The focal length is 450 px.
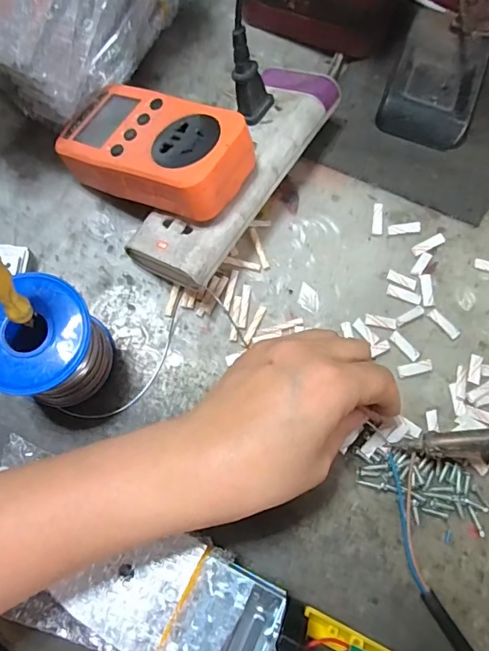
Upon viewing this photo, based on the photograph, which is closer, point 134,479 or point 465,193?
point 134,479

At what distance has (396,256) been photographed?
1.055 feet

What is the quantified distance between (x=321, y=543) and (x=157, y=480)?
0.411ft

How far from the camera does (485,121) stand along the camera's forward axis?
1.178ft

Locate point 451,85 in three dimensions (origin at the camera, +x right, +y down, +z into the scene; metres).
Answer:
(0.150, -0.176, 0.354)

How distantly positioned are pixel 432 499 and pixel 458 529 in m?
0.022

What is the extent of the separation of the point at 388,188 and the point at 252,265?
11.5 cm

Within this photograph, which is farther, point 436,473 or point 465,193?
point 465,193

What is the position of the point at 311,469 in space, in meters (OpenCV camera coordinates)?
(0.030, 0.067, 0.208)

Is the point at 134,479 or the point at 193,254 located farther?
the point at 193,254

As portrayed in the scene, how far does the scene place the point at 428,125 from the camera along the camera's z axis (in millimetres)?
344

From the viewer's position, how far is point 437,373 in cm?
29.7

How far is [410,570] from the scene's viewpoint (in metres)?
0.259

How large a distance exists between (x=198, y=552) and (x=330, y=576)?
81 mm

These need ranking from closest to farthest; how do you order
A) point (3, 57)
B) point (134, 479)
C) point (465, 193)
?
point (134, 479), point (3, 57), point (465, 193)

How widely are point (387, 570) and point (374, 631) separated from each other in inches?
1.30

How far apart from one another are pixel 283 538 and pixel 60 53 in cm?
32.2

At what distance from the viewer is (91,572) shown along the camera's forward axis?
22.9 cm

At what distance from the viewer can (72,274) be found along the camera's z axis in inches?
11.98

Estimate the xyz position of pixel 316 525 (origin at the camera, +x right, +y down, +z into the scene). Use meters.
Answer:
(0.041, 0.118, 0.265)

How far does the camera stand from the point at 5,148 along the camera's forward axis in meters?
0.333

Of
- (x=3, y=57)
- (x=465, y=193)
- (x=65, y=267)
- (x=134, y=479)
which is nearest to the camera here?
(x=134, y=479)

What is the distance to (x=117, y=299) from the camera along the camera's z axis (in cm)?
30.2
